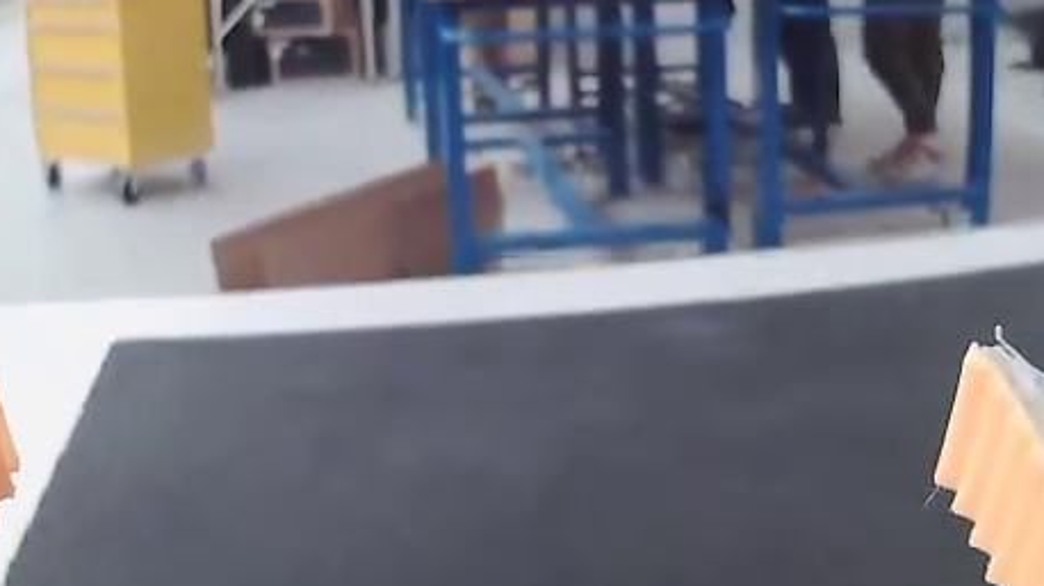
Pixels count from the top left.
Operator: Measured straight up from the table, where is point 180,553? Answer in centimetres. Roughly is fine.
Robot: about 0 cm
